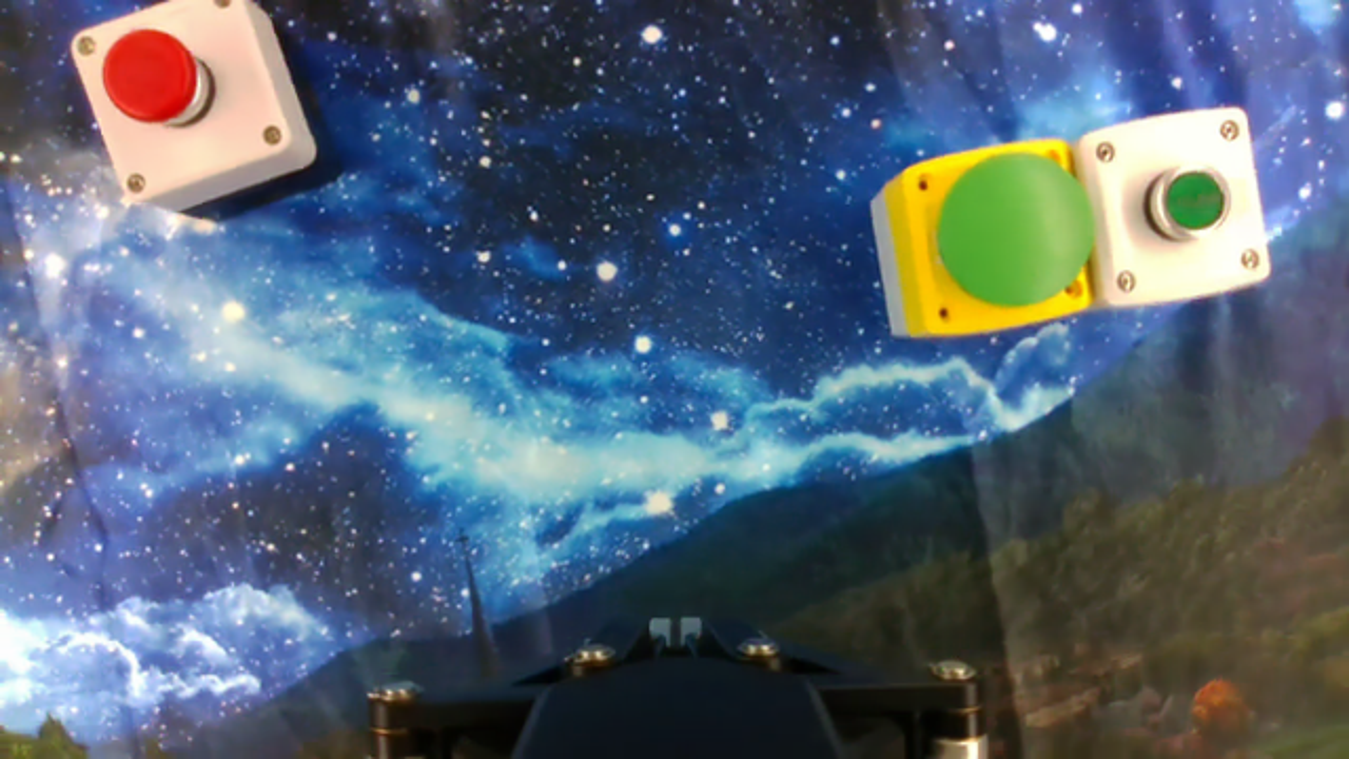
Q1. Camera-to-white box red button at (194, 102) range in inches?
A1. approximately 15 inches

